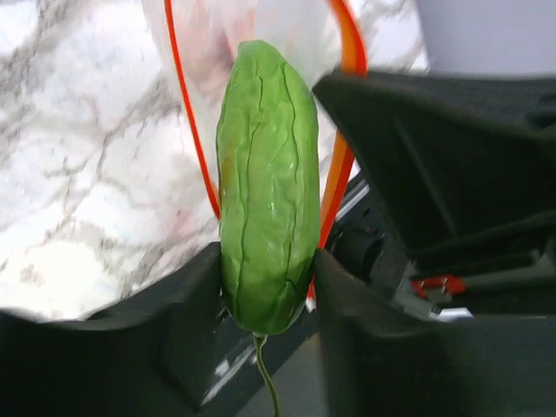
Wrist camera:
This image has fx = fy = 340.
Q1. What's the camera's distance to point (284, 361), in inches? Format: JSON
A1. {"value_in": 17.9}

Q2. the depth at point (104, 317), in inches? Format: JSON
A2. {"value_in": 2.8}

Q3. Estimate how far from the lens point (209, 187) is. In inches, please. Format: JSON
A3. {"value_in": 13.5}

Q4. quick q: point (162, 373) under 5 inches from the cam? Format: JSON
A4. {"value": true}

